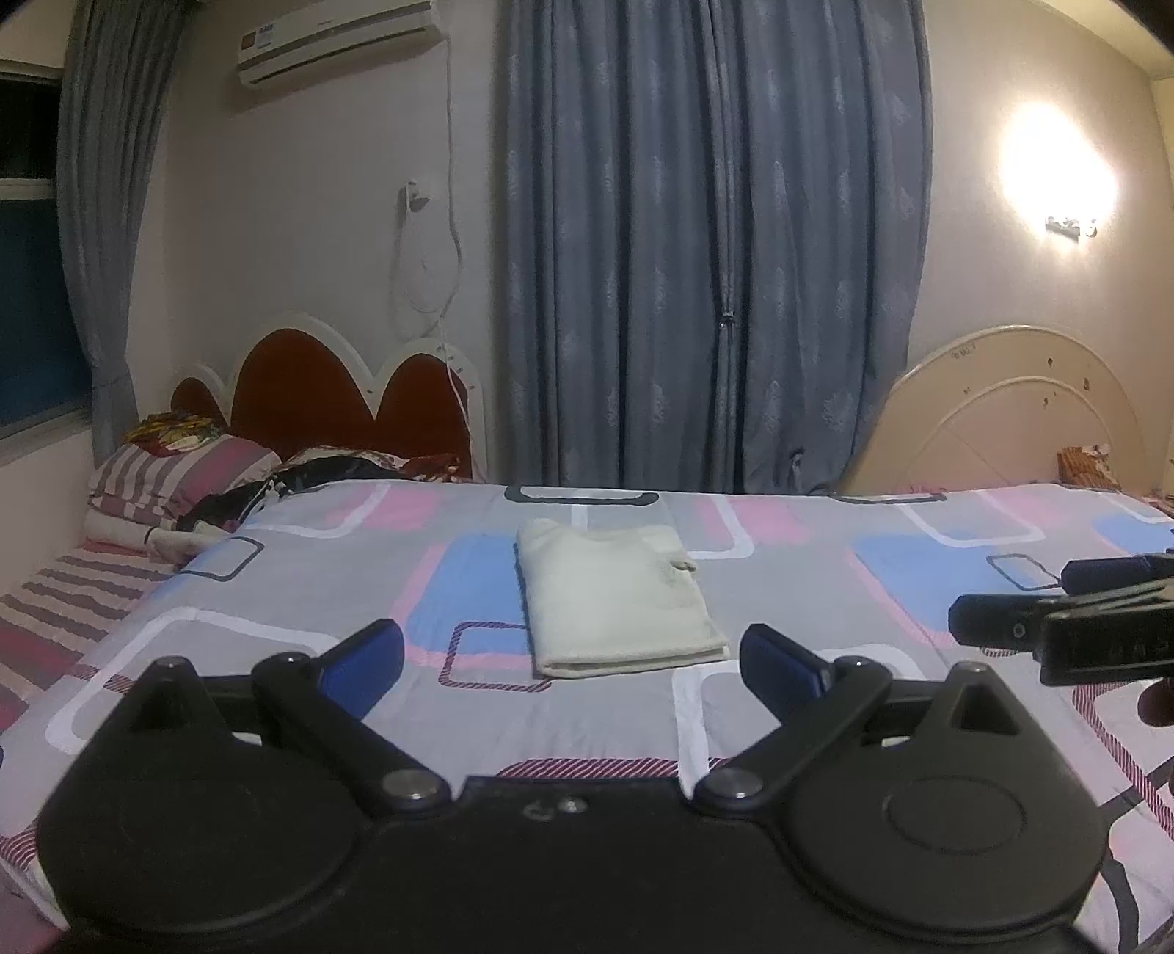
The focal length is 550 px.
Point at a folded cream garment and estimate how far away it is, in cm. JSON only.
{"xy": [616, 599], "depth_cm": 55.0}
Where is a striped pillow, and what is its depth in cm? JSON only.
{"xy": [175, 470], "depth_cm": 126.9}
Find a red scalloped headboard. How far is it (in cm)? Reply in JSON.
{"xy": [330, 396], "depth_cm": 167.3}
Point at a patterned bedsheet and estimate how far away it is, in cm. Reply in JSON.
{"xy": [807, 573], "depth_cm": 61.6}
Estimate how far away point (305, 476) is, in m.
1.269
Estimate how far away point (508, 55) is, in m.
1.299
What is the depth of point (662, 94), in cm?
126.6
